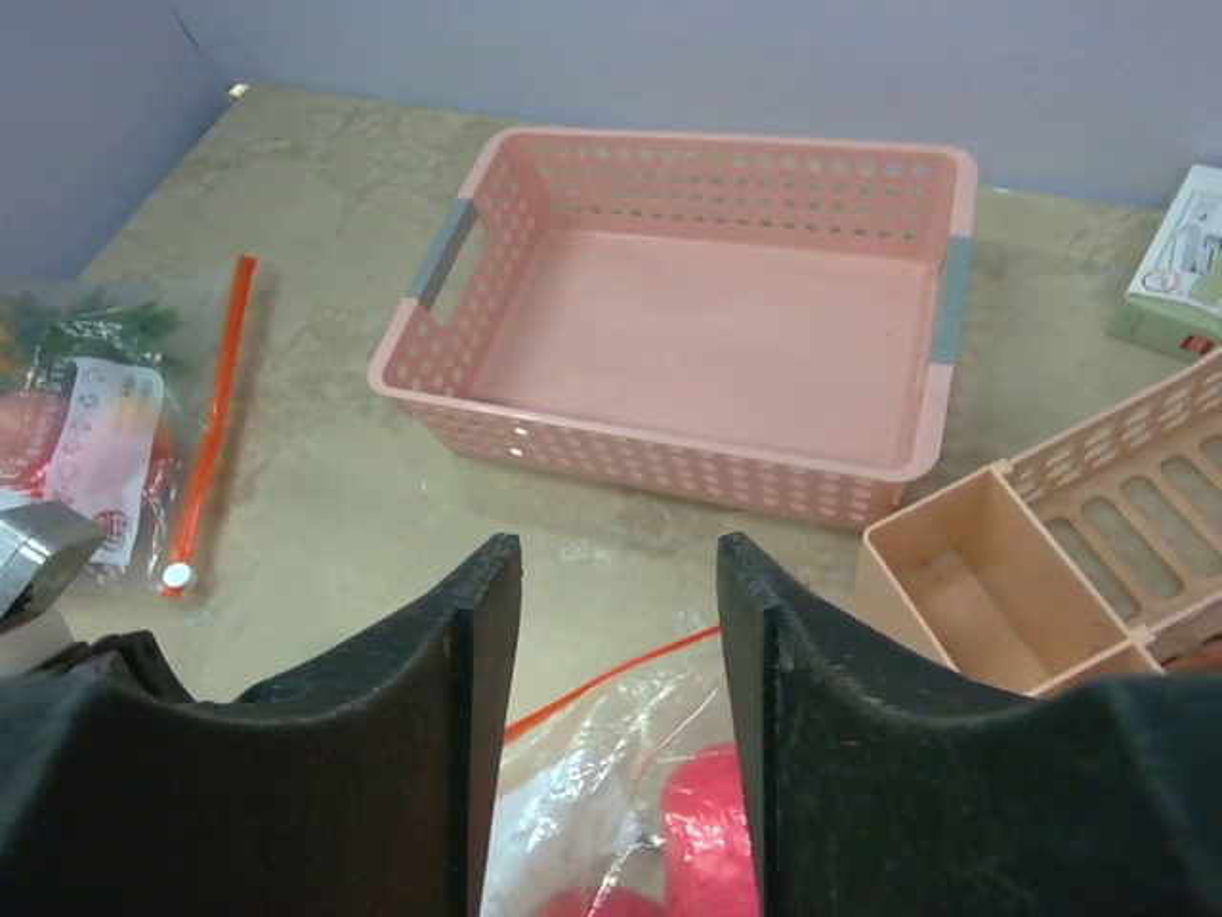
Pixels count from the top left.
(1) How wide is the peach organizer near (697, 316), so I know how far to open the claw?
Solution: approx. 295 mm
